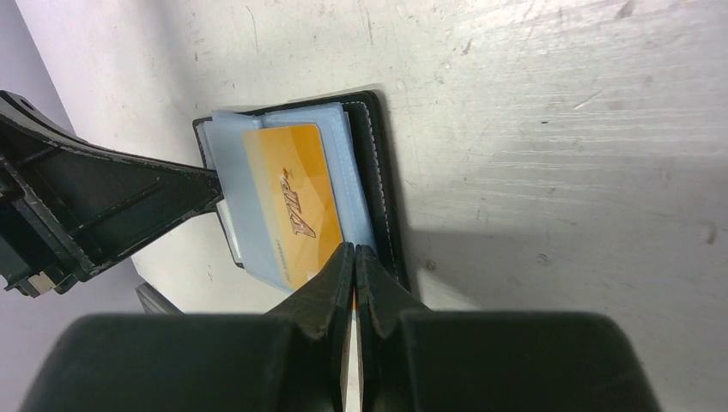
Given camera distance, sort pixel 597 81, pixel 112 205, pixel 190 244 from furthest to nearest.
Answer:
pixel 190 244 > pixel 112 205 > pixel 597 81

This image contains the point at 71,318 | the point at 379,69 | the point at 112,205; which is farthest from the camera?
the point at 71,318

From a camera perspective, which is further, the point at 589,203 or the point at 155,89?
the point at 155,89

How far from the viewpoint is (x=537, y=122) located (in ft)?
0.317

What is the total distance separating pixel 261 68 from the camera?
17.1 cm

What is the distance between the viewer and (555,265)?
0.355 ft

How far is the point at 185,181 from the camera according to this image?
21.0 centimetres

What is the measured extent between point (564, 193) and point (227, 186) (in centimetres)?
17.9

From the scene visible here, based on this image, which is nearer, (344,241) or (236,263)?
(344,241)

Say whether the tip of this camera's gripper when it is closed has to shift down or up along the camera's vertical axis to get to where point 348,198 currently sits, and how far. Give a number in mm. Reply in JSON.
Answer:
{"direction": "up", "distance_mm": 21}

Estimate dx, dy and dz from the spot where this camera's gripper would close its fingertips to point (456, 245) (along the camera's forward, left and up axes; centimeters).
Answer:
(-1.8, -3.6, 0.4)

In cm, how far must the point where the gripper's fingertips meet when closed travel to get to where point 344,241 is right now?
0.9

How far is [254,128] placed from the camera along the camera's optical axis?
175mm

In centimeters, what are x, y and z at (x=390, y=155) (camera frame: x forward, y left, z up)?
(13.7, -1.1, 1.8)

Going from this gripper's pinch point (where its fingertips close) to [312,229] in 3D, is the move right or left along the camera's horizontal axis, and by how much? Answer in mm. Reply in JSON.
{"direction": "left", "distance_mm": 19}

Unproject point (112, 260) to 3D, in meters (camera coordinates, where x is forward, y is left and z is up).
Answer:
(0.188, 0.127, -0.028)

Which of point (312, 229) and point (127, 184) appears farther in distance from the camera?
point (127, 184)

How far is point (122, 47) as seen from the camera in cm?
28.6

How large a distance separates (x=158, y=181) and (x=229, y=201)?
0.039m

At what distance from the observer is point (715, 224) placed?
79 mm

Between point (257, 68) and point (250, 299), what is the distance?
189 mm

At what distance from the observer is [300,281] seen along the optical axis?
196mm

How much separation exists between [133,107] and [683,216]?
0.371 meters

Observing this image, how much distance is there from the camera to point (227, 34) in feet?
0.592

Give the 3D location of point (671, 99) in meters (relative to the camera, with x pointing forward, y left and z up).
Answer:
(0.077, -0.065, 0.022)

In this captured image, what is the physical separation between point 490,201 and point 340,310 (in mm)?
60

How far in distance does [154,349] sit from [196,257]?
0.356 metres
